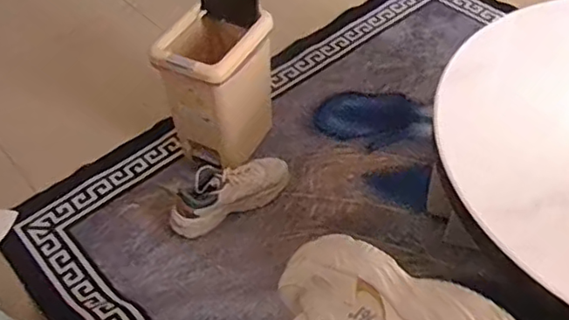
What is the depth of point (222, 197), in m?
1.297
